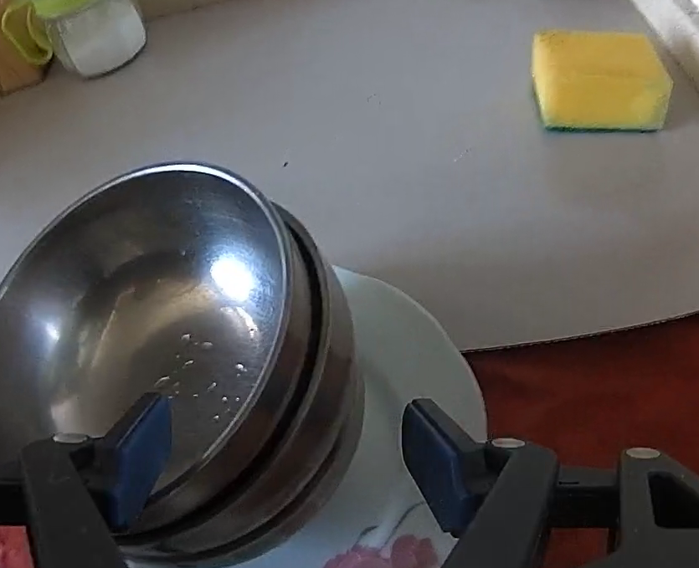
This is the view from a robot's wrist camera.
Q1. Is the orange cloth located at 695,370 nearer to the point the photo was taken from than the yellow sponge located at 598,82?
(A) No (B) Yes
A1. (B) Yes

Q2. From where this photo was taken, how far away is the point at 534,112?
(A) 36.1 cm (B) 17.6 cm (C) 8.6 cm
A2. (A) 36.1 cm

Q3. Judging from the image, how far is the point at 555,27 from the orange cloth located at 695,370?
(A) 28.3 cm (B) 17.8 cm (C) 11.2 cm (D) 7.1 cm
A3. (A) 28.3 cm

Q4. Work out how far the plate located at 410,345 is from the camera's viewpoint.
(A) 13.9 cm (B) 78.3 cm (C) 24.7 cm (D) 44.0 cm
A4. (C) 24.7 cm

